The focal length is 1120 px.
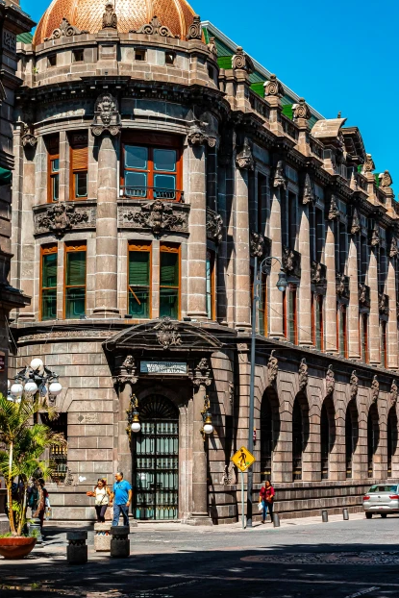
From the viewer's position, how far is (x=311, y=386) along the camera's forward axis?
184 ft

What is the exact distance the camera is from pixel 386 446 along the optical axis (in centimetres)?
6953

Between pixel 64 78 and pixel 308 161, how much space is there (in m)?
16.1

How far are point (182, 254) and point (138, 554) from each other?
18.3 metres

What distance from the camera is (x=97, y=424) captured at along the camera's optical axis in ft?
139

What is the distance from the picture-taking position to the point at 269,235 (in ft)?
173

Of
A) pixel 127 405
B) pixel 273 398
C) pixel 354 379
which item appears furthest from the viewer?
pixel 354 379

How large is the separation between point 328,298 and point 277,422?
33.5ft

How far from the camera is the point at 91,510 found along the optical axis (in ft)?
137

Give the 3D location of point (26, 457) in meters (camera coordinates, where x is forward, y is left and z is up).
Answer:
(27.43, 4.24, -3.88)

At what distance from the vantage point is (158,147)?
45.0 m

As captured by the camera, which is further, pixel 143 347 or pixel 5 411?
pixel 143 347

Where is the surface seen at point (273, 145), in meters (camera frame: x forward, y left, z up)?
(52.67, -3.51, 7.26)

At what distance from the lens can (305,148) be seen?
56.7 metres

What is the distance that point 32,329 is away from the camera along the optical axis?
44.6m

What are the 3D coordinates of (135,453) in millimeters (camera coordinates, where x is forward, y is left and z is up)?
(42476, 2445, -5856)

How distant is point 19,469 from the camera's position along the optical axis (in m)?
27.1

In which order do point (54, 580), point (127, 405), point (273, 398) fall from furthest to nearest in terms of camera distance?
point (273, 398) > point (127, 405) > point (54, 580)

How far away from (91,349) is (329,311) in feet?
66.5

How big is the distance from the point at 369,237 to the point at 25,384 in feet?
136

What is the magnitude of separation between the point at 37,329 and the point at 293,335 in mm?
15790

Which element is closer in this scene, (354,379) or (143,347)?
(143,347)

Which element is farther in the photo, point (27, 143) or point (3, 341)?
point (27, 143)
